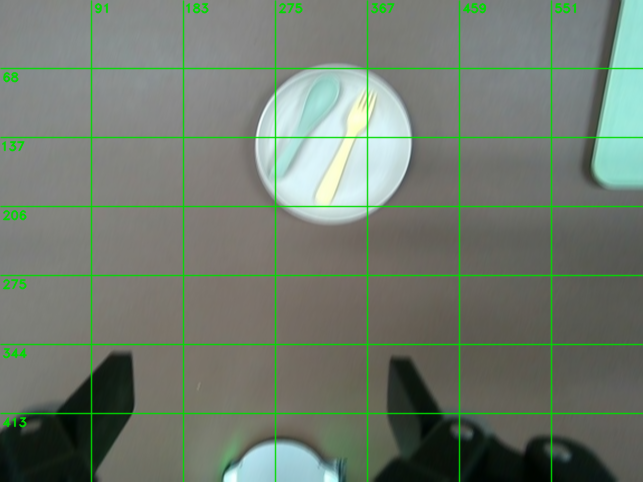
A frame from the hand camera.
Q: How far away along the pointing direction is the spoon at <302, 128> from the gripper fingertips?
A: 40.9 centimeters
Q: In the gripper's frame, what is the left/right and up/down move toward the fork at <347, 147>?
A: right by 8.7 centimeters, then up by 12.0 centimeters
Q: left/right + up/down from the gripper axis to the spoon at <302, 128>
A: right by 2.7 centimeters, then up by 14.4 centimeters
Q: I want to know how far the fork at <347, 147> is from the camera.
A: 57.1 centimeters
